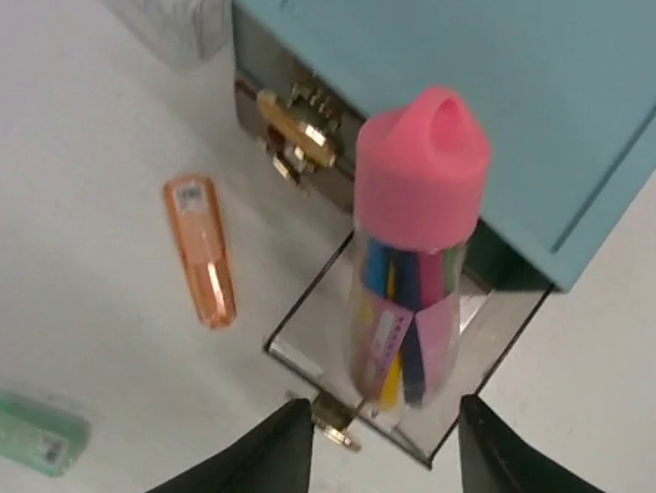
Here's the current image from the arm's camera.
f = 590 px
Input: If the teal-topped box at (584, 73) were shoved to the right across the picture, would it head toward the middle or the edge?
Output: the edge
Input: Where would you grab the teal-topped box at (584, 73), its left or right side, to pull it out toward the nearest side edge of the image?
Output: right
